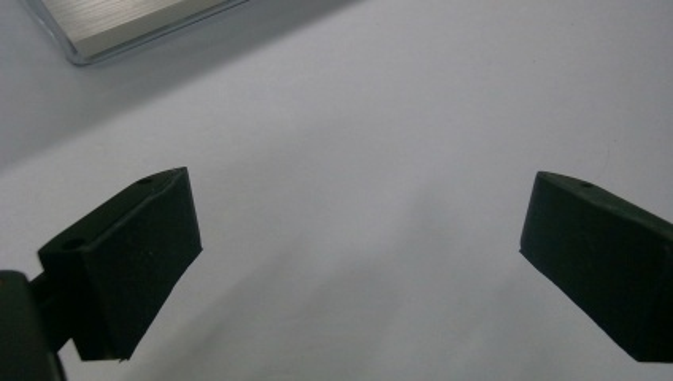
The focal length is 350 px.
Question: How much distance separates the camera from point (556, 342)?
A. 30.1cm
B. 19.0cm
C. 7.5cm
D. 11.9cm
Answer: D

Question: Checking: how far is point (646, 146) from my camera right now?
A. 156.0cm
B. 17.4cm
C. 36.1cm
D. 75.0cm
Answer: B

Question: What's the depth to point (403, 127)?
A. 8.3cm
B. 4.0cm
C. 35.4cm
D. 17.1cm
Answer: D

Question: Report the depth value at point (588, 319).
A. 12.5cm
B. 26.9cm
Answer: A

